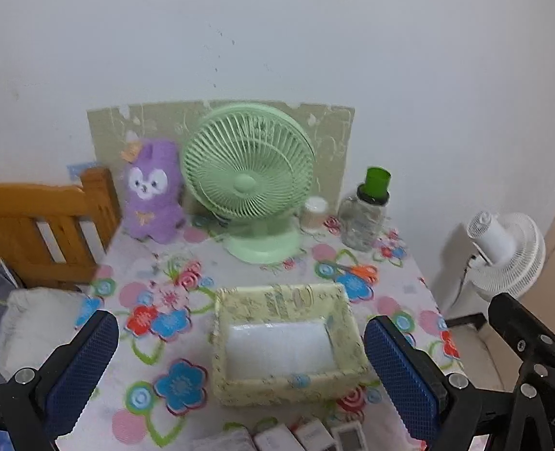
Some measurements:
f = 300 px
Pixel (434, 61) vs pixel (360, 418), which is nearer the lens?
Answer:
pixel (360, 418)
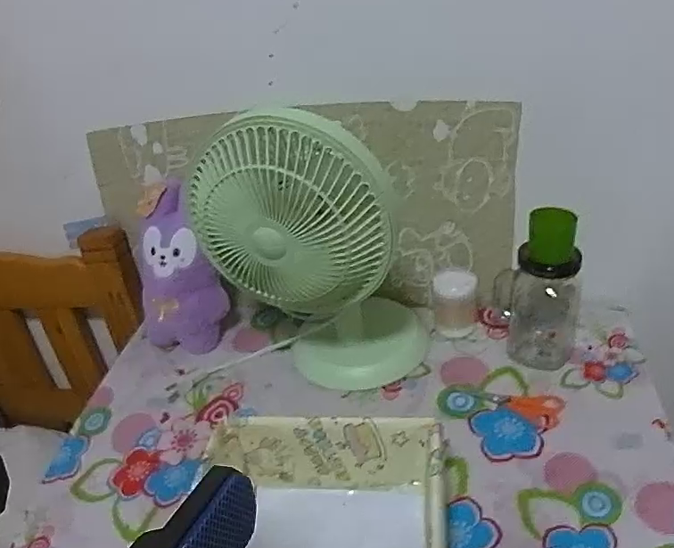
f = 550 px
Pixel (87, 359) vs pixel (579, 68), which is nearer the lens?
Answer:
pixel (579, 68)
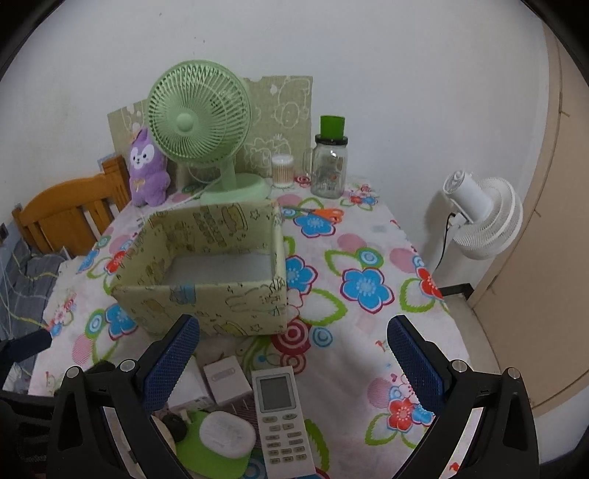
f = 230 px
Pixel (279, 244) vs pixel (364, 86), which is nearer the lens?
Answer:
pixel (279, 244)
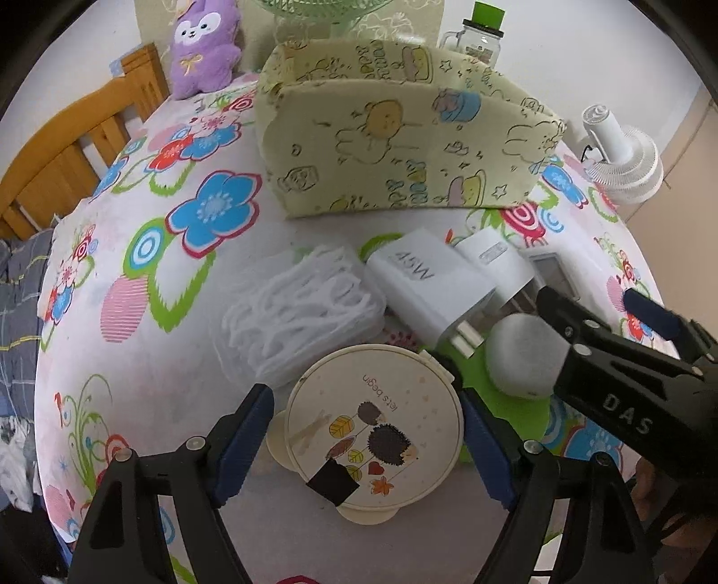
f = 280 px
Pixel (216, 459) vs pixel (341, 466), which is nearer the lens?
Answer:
pixel (216, 459)
